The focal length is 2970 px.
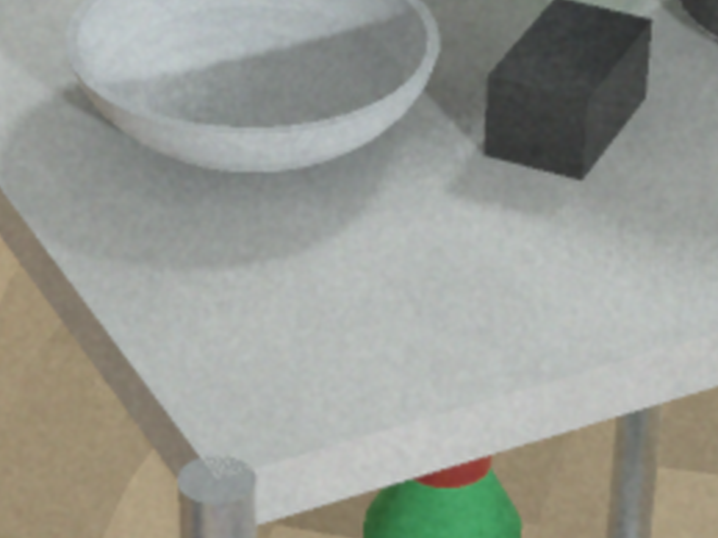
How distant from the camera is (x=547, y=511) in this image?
1.142 meters

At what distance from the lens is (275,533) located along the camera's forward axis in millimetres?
1129

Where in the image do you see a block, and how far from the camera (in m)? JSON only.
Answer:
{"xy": [566, 87], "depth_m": 0.727}

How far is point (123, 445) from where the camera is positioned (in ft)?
3.852

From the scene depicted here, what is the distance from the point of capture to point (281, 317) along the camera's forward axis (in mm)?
685

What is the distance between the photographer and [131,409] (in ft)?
2.221

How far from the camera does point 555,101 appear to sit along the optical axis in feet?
2.384
